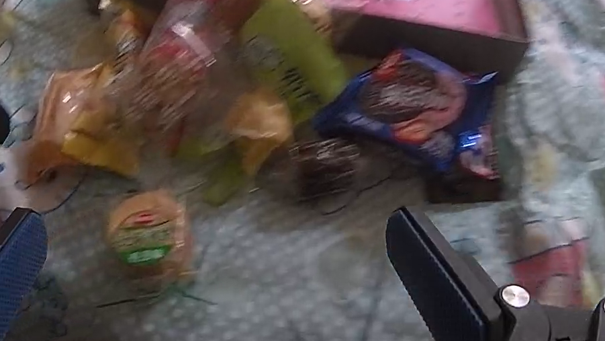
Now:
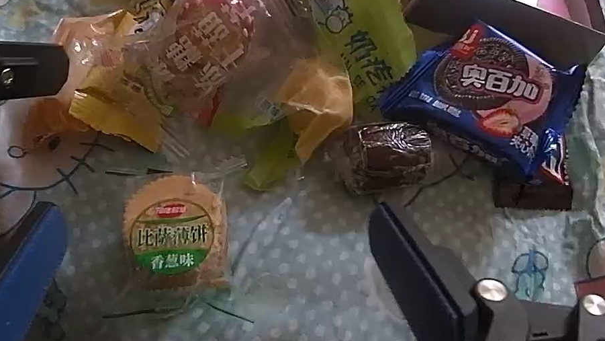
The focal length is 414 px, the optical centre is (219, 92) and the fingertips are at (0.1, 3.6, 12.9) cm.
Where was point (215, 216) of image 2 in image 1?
[178, 220]
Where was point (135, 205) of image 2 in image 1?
[116, 217]
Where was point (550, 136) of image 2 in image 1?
[465, 137]
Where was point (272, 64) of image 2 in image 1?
[221, 100]
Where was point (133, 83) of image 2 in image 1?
[114, 124]
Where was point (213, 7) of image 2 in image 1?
[167, 60]
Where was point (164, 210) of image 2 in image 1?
[139, 219]
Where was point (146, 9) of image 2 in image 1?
[120, 63]
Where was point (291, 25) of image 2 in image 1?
[233, 68]
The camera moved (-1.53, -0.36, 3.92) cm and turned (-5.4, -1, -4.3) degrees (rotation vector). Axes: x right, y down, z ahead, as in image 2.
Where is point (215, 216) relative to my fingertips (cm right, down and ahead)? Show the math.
In image 1: (178, 220)
Lens distortion: small
Without the rotation = (178, 220) rotated by (5.4, 1, 4.3) degrees = (178, 175)
Shift in y = 175 - 216 = -41 px
Pixels from centre = 175 - 92 = 83 px
Depth = (focal length * move down - pixels from centre * move ahead) / shift = (414 * (-0.36) - 83 * 3.92) / (-41) = (-149.04 - 325.36) / (-41) = -474.4 / (-41) = 11.6 cm
Right of the camera = (x - centre x) * depth / focal length = (215 - 219) * 11.6 / 414 = -0.1 cm
Down from the camera = (y - centre y) * depth / focal length = (216 - 92) * 11.6 / 414 = 3.5 cm
Offset = (right, down, depth) - fingertips = (-0.1, 3.5, 11.6) - (0.1, 3.6, 12.9) = (-0.2, -0.1, -1.3) cm
Between the fingers? yes
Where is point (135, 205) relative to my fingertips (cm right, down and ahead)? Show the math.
In image 1: (116, 217)
Lens distortion: small
Without the rotation = (116, 217) rotated by (5.4, 1, 4.3) degrees = (118, 168)
Shift in y = 168 - 205 = -37 px
Pixels from centre = 168 - 92 = 76 px
Depth = (focal length * move down - pixels from centre * move ahead) / shift = (414 * (-0.36) - 76 * 3.92) / (-37) = (-149.04 - 297.92) / (-37) = -446.96 / (-37) = 12.1 cm
Right of the camera = (x - centre x) * depth / focal length = (135 - 219) * 12.1 / 414 = -2.5 cm
Down from the camera = (y - centre y) * depth / focal length = (205 - 92) * 12.1 / 414 = 3.3 cm
Offset = (right, down, depth) - fingertips = (-2.5, 3.3, 12.1) - (0.1, 3.6, 12.9) = (-2.6, -0.3, -0.8) cm
Between the fingers? maybe
